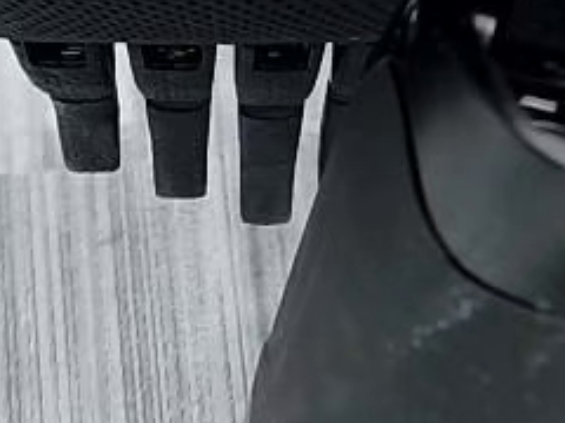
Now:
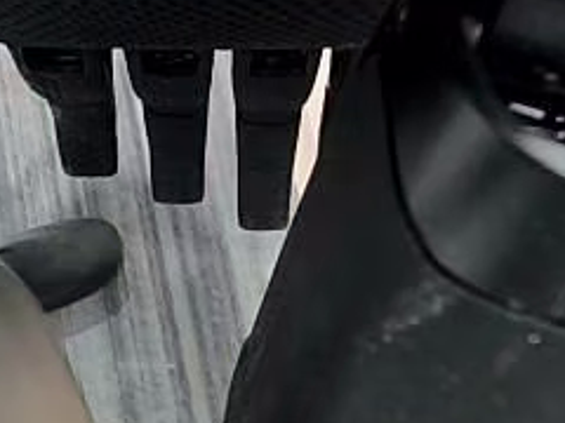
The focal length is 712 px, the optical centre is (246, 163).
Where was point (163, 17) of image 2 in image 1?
on the gripper
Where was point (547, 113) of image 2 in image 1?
on the gripper
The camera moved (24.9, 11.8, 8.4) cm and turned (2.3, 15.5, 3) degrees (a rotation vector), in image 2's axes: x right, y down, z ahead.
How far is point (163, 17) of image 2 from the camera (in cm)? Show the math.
In image 1: it moves with the camera, so can't triangulate
Estimated depth ≈ 8.0 cm
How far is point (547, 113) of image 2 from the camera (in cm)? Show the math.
In image 1: it moves with the camera, so can't triangulate
Estimated depth ≈ 5.9 cm
